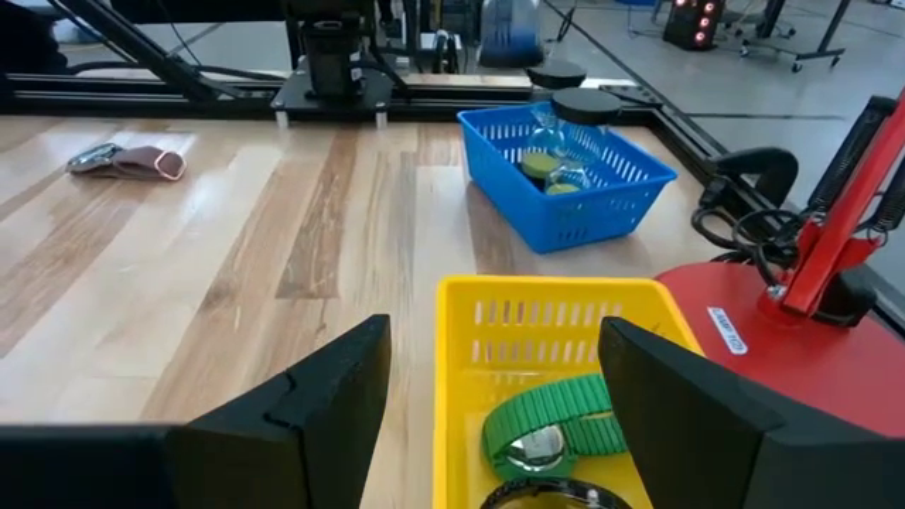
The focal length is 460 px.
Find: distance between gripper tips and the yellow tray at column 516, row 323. roughly 0.131 m
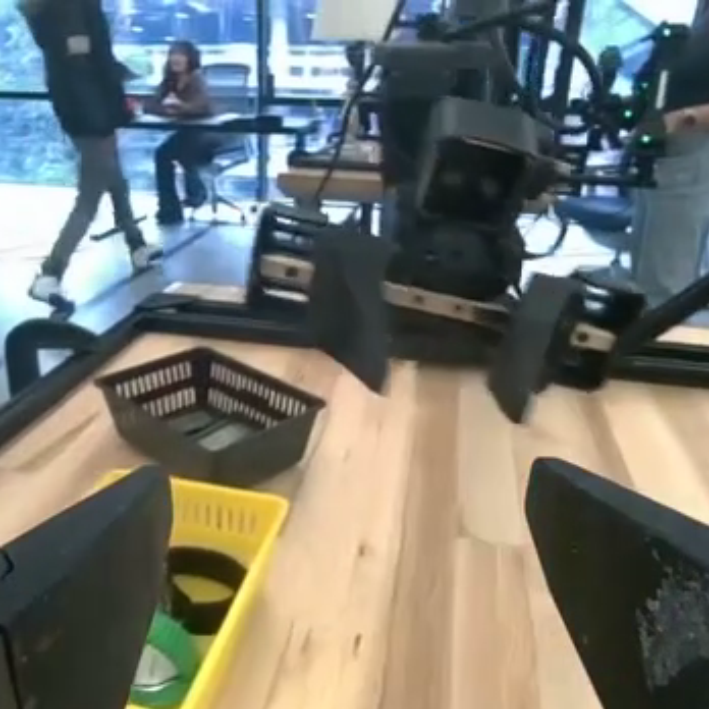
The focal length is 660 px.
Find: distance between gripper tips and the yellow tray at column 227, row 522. roughly 0.291 m
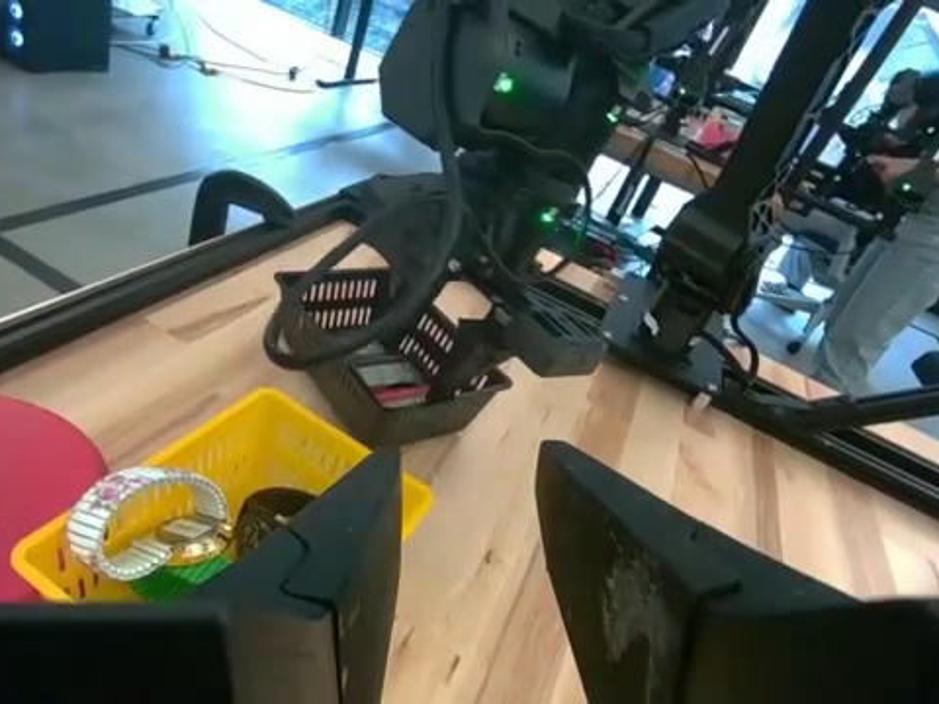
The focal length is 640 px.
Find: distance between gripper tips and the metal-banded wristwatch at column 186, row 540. roughly 0.215 m
